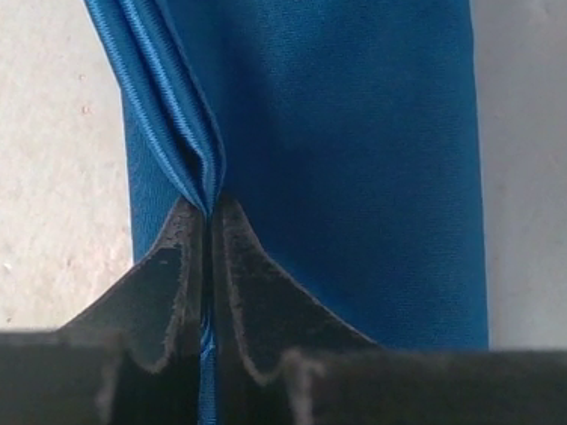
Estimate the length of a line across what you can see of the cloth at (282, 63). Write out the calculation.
True size ≈ 7.2 cm
Edges: (116, 76), (471, 50)
Size in pixels = √((471 - 116)² + (76 - 50)²) = 356 px
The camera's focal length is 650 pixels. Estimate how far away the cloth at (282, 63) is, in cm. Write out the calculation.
Distance = focal length · true size / size in pixels = 650 · 7.2 / 356 = 13.1 cm
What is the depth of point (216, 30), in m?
0.139
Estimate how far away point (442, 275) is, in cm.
13.5
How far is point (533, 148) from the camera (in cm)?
13.0
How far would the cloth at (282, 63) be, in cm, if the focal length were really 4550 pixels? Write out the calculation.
Distance = focal length · true size / size in pixels = 4550 · 7.2 / 356 = 92.0 cm
